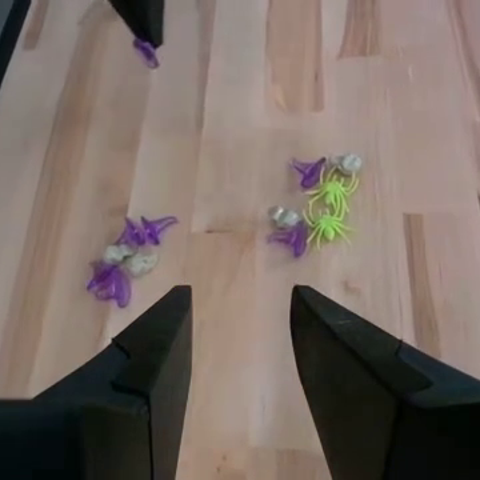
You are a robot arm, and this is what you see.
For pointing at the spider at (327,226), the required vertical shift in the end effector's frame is down.
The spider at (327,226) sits 17 cm from the gripper's fingertips.
